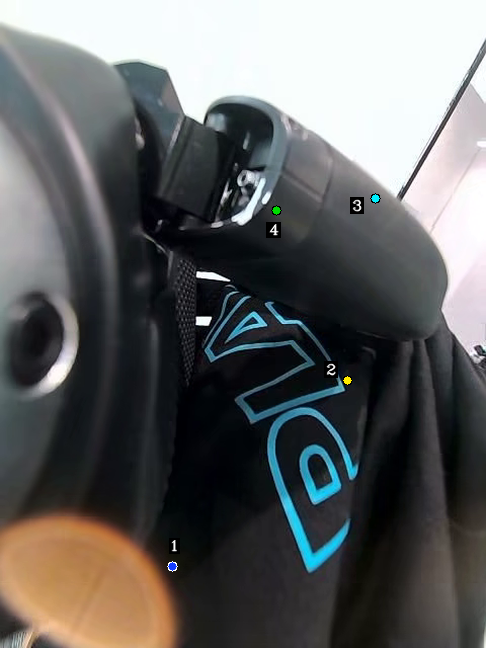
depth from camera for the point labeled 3 ~8.0cm.
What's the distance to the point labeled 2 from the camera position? ~8.6cm.
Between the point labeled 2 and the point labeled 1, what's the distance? ~5.8cm.
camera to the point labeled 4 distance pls ~6.5cm.
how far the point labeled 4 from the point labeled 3 ~3.2cm.
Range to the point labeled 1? ~6.2cm.
